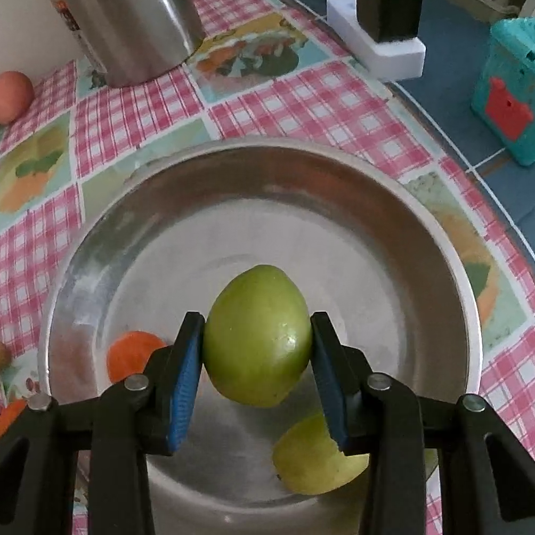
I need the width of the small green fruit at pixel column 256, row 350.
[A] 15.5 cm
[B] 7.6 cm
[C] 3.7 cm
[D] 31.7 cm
[C]
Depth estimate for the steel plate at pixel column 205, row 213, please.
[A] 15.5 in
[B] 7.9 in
[B]
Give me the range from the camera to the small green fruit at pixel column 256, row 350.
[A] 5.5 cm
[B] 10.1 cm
[B]
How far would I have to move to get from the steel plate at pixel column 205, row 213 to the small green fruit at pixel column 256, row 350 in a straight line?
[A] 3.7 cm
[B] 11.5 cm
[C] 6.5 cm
[B]
